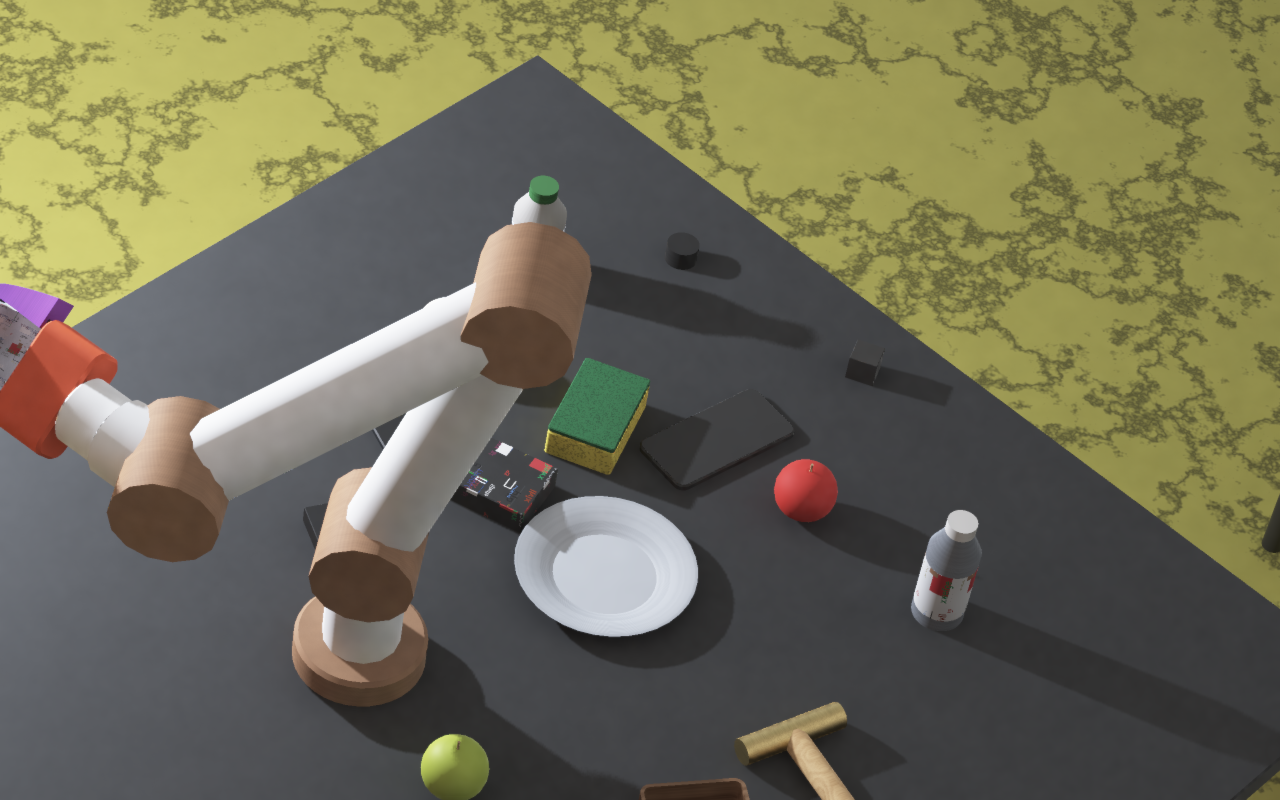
Need depth of the hammer @ (800, 747) from the camera.
3.53 m.
Give me the depth of the sponge @ (597, 416).
3.77 m.
I need to know which of the spot at pixel (239, 406) and the box @ (506, 485) is farther from the camera.
The box @ (506, 485).
From this vantage point, how far off is the plate @ (606, 566)?
3.68 m.
Please report the distance between the lens and the spot at pixel (927, 594).
3.66 m.
In this image, is the spot at pixel (702, 470) over 6.2 m away from the camera? Return a boolean.
False
What's the depth to the spot at pixel (383, 431)?
3.76 m.
how far apart the sponge @ (597, 416) and the plate @ (606, 566)
0.17 m.
